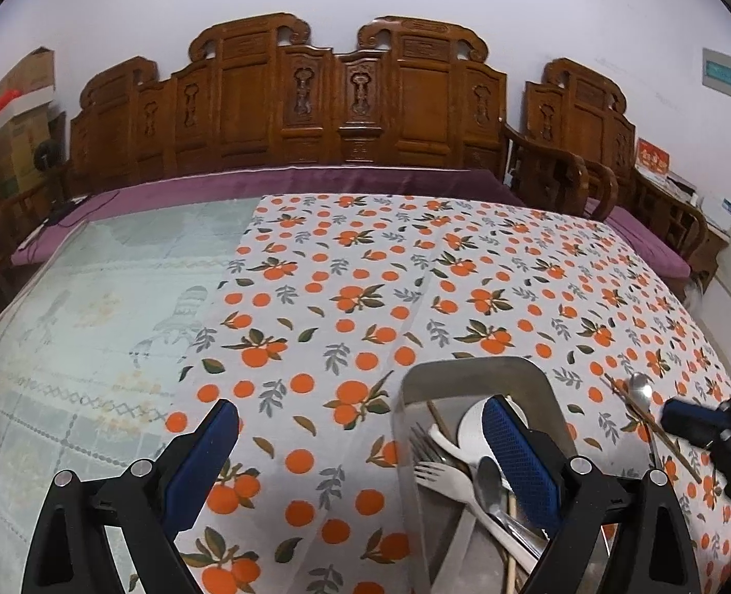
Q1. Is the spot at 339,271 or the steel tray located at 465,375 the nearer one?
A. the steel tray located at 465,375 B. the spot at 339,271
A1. A

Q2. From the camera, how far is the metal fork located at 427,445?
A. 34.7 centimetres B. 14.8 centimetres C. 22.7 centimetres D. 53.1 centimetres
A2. C

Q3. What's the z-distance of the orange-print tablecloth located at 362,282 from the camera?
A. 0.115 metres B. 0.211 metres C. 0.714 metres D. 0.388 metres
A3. D

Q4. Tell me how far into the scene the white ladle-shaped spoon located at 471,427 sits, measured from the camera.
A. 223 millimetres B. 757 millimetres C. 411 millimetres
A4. A

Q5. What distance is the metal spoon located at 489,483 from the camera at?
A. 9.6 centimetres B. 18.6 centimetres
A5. B

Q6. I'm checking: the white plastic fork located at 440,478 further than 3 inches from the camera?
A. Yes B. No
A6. A

